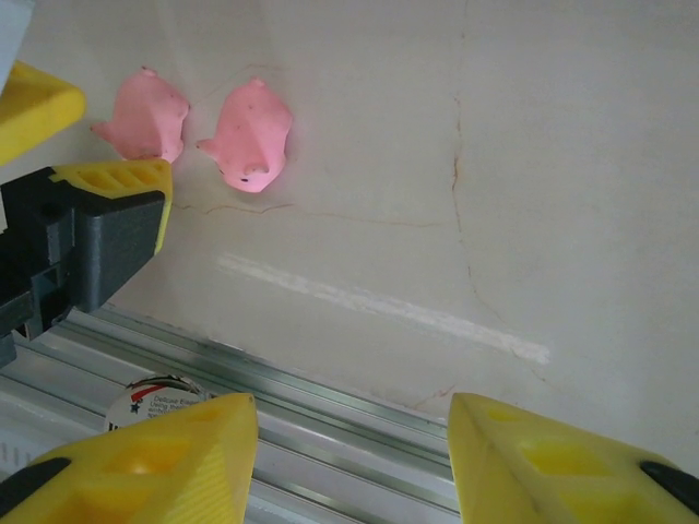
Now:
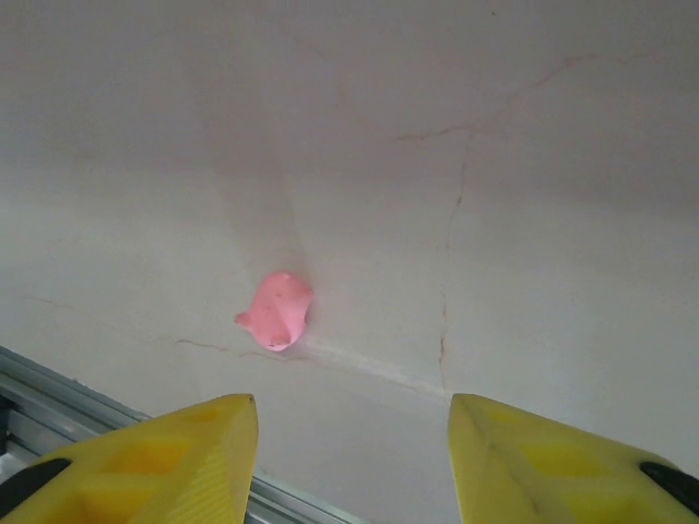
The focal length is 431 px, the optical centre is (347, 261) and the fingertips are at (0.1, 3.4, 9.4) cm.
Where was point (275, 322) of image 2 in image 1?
[247, 145]
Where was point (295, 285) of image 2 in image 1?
[271, 97]
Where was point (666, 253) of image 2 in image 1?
out of view
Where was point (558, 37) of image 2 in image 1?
out of view
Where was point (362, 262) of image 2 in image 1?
[354, 70]
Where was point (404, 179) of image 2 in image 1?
out of view
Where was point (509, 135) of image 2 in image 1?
out of view
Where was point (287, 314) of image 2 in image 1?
[263, 134]
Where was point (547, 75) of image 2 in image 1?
out of view
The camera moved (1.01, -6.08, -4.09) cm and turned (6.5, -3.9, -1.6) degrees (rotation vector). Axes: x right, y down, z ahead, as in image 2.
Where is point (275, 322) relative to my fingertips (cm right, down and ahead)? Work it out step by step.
In image 1: (247, 145)
Lens distortion: small
With the camera's turn undone = (247, 145) rotated by (-6.5, 3.9, 1.6) degrees = (282, 195)
Shift in y = 195 - 322 = -127 px
Pixels from centre = 195 - 261 = -66 px
Depth = (focal length · move down - pixels from centre · move ahead) / shift = (431 · (-6.08) - (-66) · (-4.09)) / (-127) = (-2620.48 - 269.94) / (-127) = -2890.42 / (-127) = 22.8 cm
Right of the camera = (x - centre x) · depth / focal length = (275 - 347) · 22.8 / 431 = -3.8 cm
Down from the camera = (y - centre y) · depth / focal length = (322 - 261) · 22.8 / 431 = 3.2 cm
Offset = (right, down, depth) - fingertips = (-3.8, 3.2, 22.8) - (0.1, 3.4, 9.4) = (-3.9, -0.2, 13.4) cm
Would closing now pinch that exact spot? no
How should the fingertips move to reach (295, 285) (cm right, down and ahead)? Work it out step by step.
In image 1: (271, 97)
Lens distortion: small
With the camera's turn undone = (271, 97) rotated by (-6.5, 3.9, 1.6) degrees = (307, 151)
Shift in y = 151 - 285 = -134 px
Pixels from centre = 151 - 261 = -110 px
Depth = (focal length · move down - pixels from centre · move ahead) / shift = (431 · (-6.08) - (-110) · (-4.09)) / (-134) = (-2620.48 - 449.9) / (-134) = -3070.38 / (-134) = 22.9 cm
Right of the camera = (x - centre x) · depth / focal length = (295 - 347) · 22.9 / 431 = -2.8 cm
Down from the camera = (y - centre y) · depth / focal length = (285 - 261) · 22.9 / 431 = 1.3 cm
Offset = (right, down, depth) - fingertips = (-2.8, 1.3, 22.9) - (0.1, 3.4, 9.4) = (-2.9, -2.1, 13.5) cm
Would closing now pinch that exact spot? no
